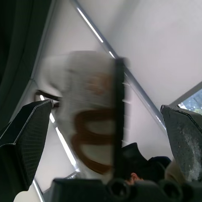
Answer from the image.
[request] Depth difference? point (18, 186) vs. point (76, 195). Measure in mm. A rough figure will do.
[reply] 22 mm.
[request] Estimate how far point (14, 183) lies from point (76, 195) in the physical scene. Measure in mm. A rough figure will do.
[reply] 35 mm.
[request] between point (198, 86) and point (192, 128) which is further from camera
[reply] Point (198, 86).
[request] Depth estimate for point (93, 31), please. Measure in mm. A rough figure will do.
[reply] 1154 mm.
[request] Distance of point (14, 183) from the lens? Measure in mm. A rough figure will do.
[reply] 67 mm.
[request] what is distance of point (40, 136) to the camera
Measure in mm. A rough figure will do.
[reply] 84 mm.
[request] What is the Euclidean distance between point (40, 136) and point (18, 186)? Measure in mm. A rough figure will do.
[reply] 24 mm.
